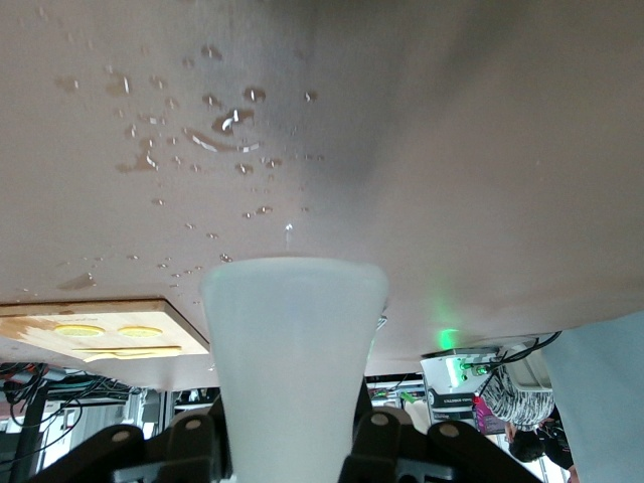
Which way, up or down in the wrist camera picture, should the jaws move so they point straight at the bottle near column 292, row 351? Up.
